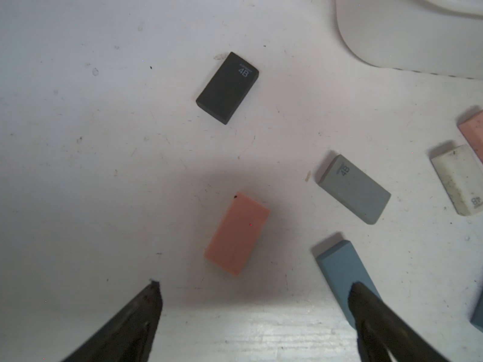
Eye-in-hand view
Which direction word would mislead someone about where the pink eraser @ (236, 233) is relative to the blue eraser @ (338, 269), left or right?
right
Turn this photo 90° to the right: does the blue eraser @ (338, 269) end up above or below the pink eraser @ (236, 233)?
below
